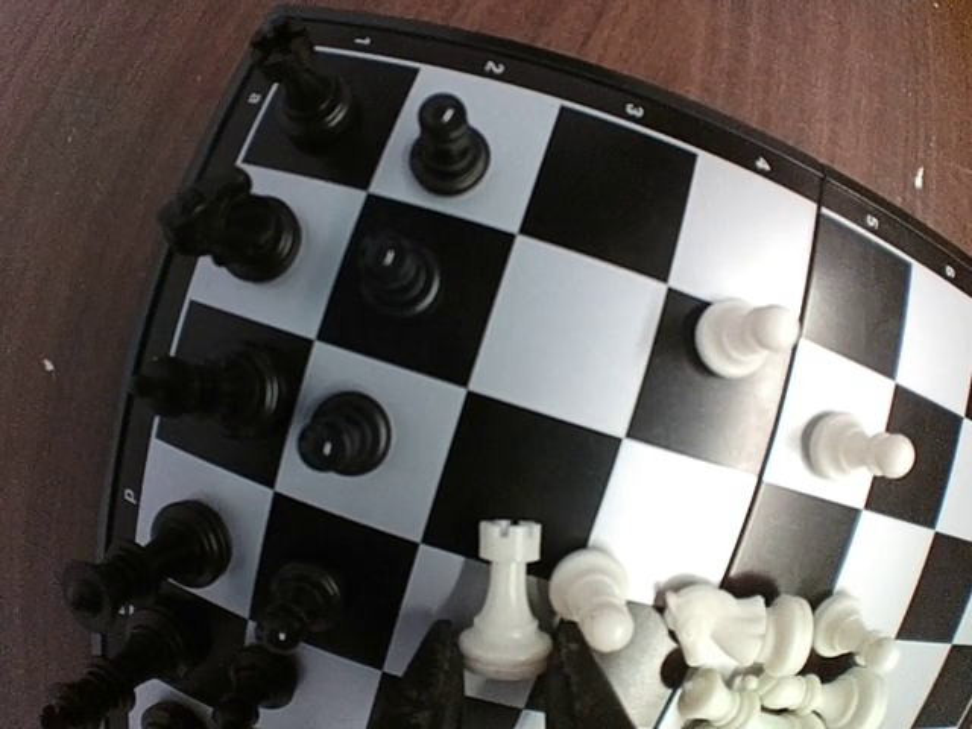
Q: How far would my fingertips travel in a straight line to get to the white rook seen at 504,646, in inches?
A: 0.5 in.
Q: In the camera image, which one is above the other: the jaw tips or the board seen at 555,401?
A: The board seen at 555,401.
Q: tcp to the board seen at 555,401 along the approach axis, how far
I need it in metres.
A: 0.023 m.
